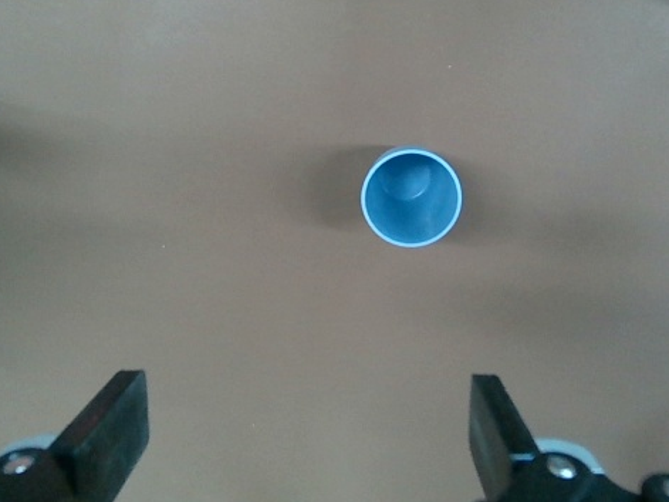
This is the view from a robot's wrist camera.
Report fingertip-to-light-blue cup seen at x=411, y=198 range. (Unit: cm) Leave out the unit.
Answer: 38.3
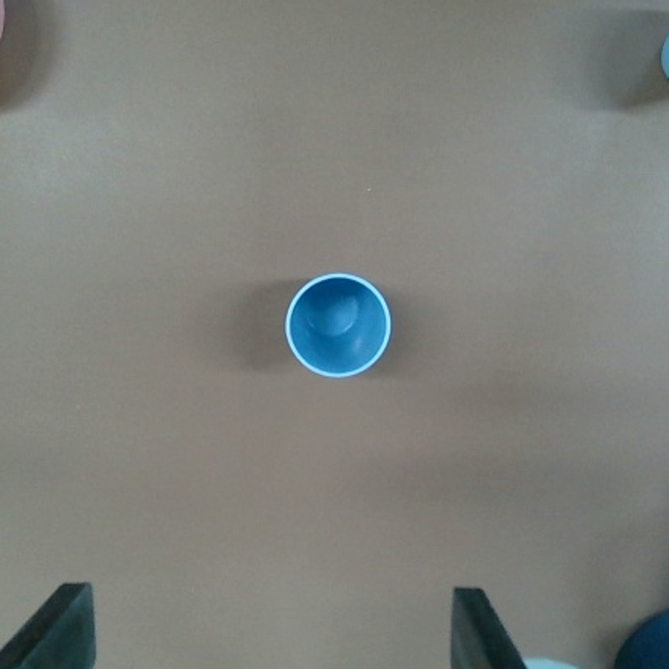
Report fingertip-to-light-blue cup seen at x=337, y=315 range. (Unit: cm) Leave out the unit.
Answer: 41.3
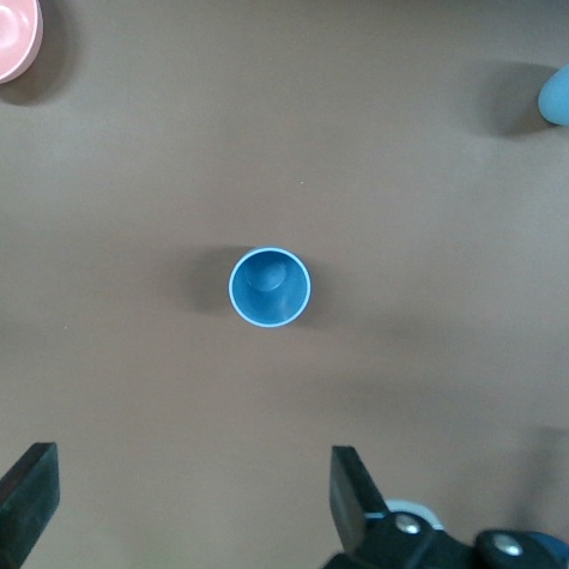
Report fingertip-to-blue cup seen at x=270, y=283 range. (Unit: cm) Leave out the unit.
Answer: 39.9
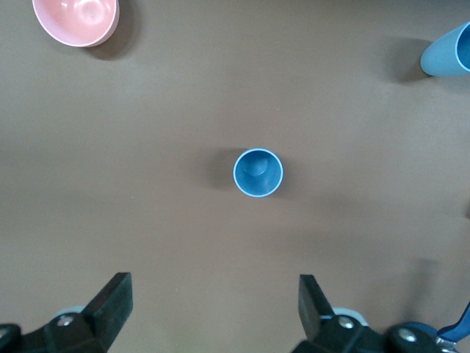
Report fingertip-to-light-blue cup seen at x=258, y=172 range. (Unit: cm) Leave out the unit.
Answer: 40.2
